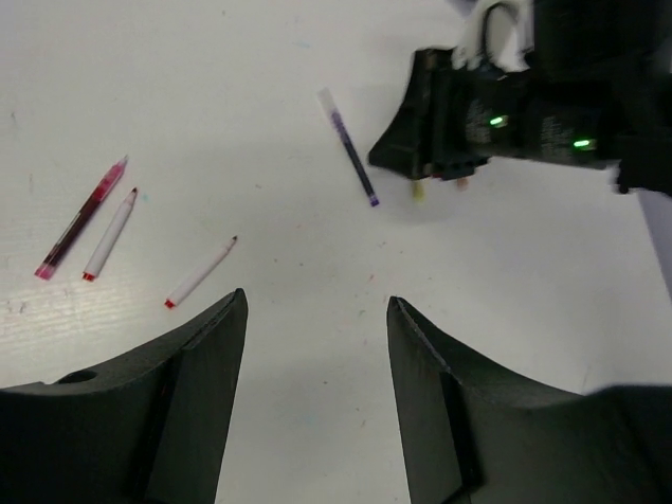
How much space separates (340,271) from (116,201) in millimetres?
217

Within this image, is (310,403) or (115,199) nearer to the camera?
(115,199)

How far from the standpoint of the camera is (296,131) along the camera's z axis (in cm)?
44.0

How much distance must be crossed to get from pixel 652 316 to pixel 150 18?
2.485 feet

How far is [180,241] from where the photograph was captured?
37.1 centimetres

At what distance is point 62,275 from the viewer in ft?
1.08

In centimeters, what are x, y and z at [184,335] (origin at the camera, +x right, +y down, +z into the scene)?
(-3.7, 2.0, 10.1)

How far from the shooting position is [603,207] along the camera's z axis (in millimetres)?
616

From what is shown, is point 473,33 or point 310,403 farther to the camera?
point 310,403

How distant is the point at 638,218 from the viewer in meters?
0.64

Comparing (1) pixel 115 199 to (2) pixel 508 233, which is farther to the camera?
(2) pixel 508 233

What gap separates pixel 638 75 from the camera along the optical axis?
0.22m

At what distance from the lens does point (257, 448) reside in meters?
0.36

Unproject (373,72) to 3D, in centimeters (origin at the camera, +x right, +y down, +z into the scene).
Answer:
(4.4, -21.5, 49.6)

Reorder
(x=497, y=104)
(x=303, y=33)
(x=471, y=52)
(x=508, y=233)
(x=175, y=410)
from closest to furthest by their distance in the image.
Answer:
1. (x=175, y=410)
2. (x=497, y=104)
3. (x=471, y=52)
4. (x=303, y=33)
5. (x=508, y=233)

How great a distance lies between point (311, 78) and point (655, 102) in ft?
1.09

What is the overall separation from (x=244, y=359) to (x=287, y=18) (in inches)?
14.69

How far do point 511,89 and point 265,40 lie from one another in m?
0.28

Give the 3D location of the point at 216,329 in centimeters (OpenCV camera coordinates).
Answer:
(-3.2, 2.1, 11.1)

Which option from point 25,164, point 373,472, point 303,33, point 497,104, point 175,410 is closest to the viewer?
point 175,410

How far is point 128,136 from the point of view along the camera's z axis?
0.37 metres

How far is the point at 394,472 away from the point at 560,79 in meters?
0.37

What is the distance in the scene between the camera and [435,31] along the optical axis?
553 millimetres
